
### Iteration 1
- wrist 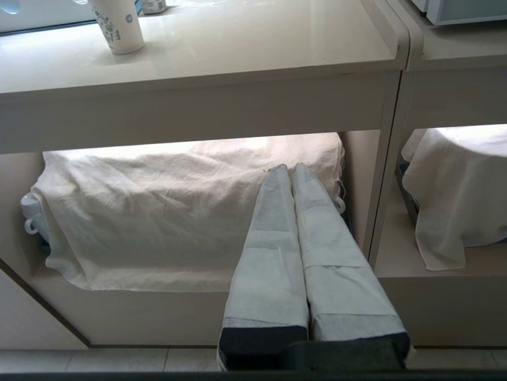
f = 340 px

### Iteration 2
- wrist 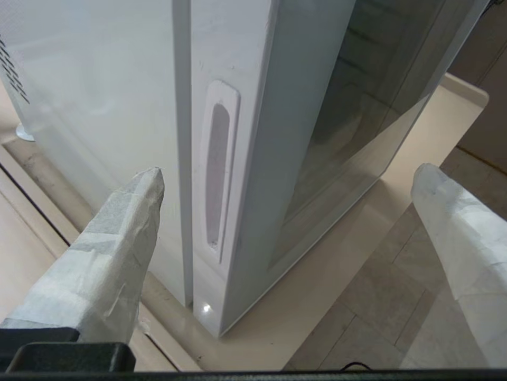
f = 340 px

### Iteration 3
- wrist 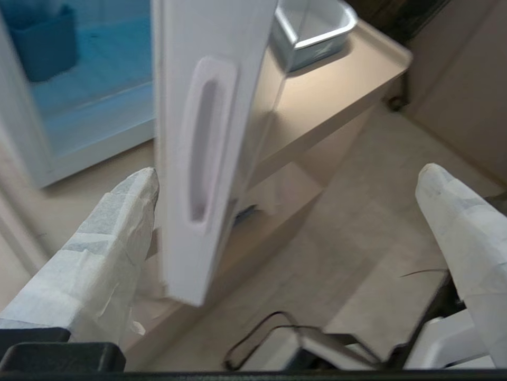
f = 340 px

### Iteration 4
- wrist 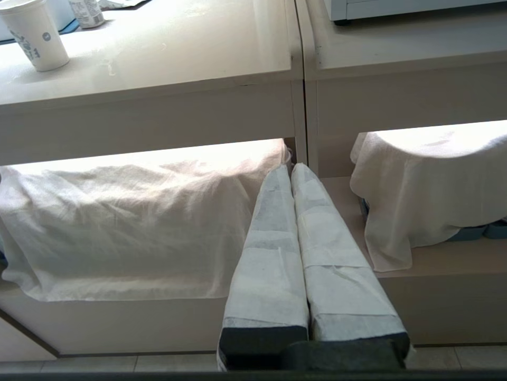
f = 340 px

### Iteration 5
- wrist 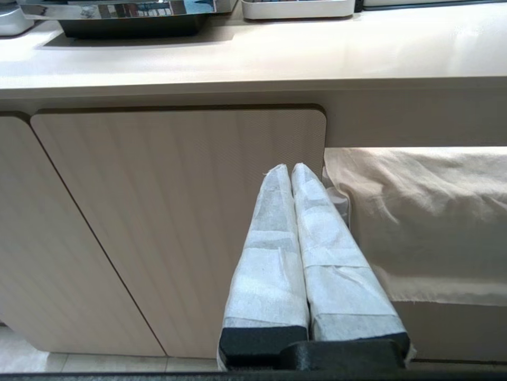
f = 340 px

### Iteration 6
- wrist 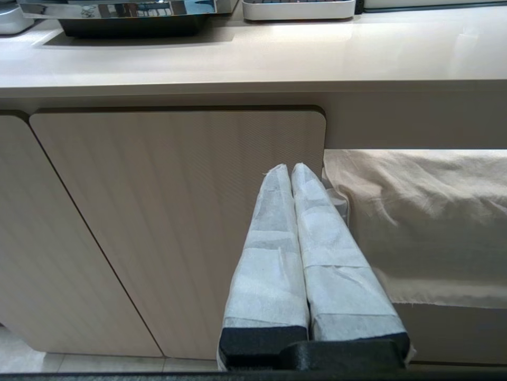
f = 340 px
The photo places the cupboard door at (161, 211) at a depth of 583 mm.
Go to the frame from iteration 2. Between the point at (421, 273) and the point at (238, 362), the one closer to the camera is the point at (238, 362).
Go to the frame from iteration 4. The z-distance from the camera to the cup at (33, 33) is 510 mm.
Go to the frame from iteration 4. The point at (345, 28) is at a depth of 505 mm.
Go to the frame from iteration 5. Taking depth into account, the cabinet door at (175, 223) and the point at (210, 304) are 287 mm apart.
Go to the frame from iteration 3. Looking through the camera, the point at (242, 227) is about 1047 mm away.
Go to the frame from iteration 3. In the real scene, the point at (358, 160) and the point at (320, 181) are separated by 849 mm, point to point.
